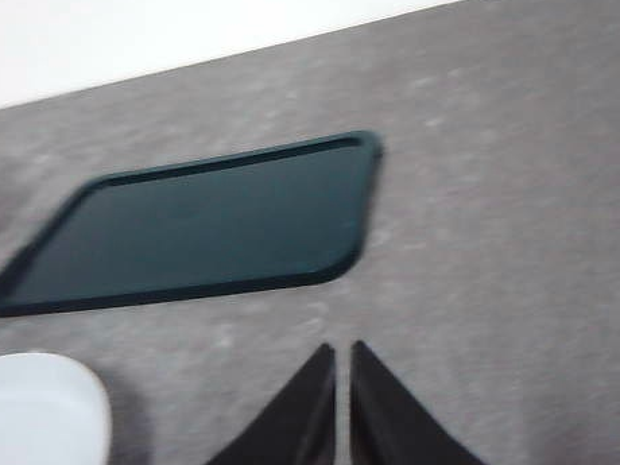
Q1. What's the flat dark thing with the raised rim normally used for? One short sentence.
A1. It's a tray, normally used for holding or carrying items.

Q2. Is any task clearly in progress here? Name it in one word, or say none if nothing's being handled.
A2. None

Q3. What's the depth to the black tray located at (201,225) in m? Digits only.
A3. 0.423

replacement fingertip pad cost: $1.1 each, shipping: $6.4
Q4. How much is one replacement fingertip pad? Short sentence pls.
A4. One replacement fingertip pad costs $1.1.

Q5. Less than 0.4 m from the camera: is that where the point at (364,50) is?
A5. No

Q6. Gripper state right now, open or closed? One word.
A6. Closed

